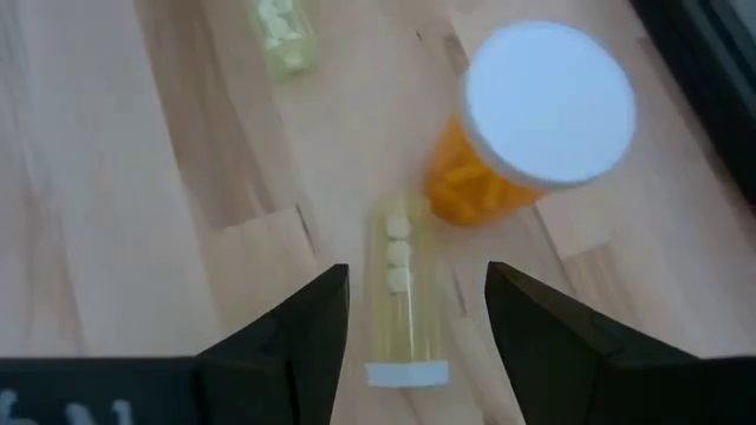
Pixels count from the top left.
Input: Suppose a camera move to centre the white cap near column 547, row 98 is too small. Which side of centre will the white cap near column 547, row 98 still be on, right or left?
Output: Right
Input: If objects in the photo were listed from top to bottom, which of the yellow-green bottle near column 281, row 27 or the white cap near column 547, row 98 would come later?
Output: The white cap
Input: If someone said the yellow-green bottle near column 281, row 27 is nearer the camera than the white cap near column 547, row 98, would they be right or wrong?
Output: Wrong
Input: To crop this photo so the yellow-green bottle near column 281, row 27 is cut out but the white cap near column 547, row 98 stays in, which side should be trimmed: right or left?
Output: Left
